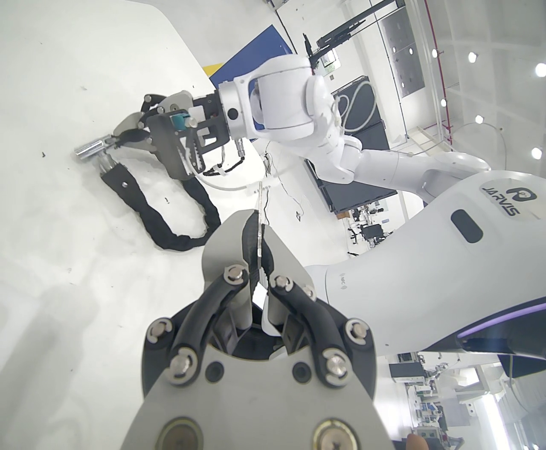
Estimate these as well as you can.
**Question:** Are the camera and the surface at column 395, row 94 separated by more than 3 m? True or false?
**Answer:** True.

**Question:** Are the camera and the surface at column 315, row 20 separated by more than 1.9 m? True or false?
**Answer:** True.

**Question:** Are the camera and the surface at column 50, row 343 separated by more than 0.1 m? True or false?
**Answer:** True.

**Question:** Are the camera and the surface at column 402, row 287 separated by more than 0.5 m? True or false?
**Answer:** False.

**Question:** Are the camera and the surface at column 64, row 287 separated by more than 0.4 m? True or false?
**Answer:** False.

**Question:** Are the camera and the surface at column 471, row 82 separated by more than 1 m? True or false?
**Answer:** True.

